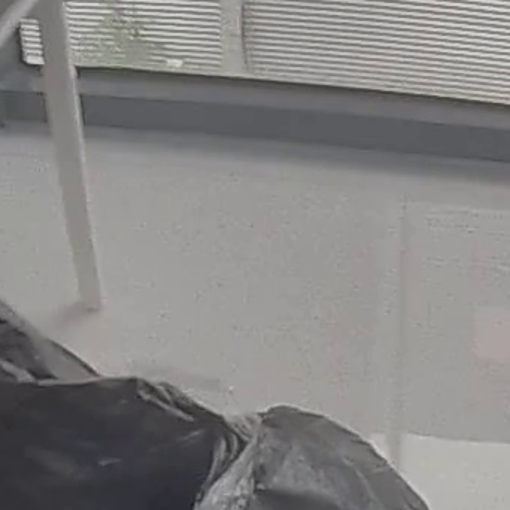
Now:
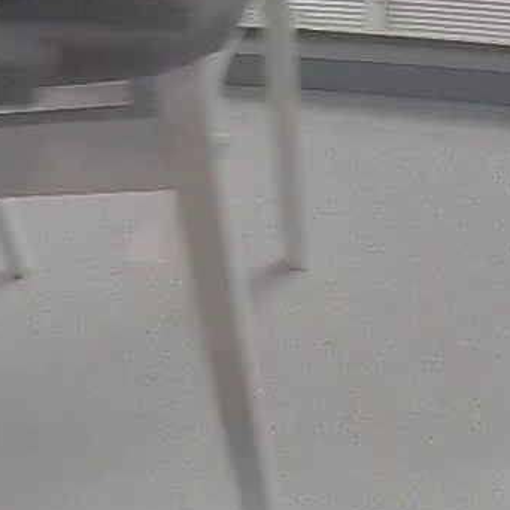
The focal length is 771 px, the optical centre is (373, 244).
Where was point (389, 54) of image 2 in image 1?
[201, 94]
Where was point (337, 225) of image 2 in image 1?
[137, 266]
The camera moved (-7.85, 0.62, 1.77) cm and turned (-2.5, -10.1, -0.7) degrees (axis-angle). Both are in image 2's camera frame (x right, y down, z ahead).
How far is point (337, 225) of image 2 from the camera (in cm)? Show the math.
Match in image 1: (137, 266)
Lens distortion: too large to triangulate
Estimated depth ≈ 92.2 cm
